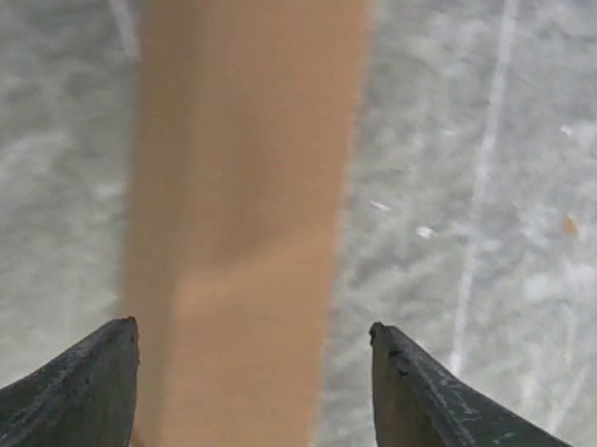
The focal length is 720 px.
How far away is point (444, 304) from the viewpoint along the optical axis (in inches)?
14.19

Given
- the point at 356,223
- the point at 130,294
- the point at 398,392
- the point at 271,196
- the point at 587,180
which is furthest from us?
the point at 587,180

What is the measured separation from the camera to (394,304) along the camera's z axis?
1.145 feet

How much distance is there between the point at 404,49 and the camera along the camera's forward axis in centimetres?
33.5

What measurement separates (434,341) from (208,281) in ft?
0.600

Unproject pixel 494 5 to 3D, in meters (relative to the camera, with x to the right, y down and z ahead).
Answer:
(0.094, -0.105, 0.352)

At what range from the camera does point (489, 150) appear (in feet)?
1.184

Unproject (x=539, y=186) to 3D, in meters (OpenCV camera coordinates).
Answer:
(0.125, -0.019, 0.376)

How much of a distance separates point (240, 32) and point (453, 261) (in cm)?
19.4

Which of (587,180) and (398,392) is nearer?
(398,392)

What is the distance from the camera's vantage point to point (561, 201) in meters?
0.383

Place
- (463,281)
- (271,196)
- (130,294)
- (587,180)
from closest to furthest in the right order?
(271,196) < (130,294) < (463,281) < (587,180)

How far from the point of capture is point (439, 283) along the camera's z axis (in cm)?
35.8

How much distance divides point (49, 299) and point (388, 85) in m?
0.176

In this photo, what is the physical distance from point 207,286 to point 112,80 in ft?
0.379

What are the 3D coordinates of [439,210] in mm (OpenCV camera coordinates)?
(69, -6, 353)

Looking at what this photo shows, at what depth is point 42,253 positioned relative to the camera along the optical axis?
280 mm

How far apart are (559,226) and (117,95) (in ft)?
0.783

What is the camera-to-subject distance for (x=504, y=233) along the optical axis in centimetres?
37.1

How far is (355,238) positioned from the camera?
336 millimetres

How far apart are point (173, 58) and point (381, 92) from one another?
0.126m

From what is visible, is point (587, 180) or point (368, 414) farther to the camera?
point (587, 180)
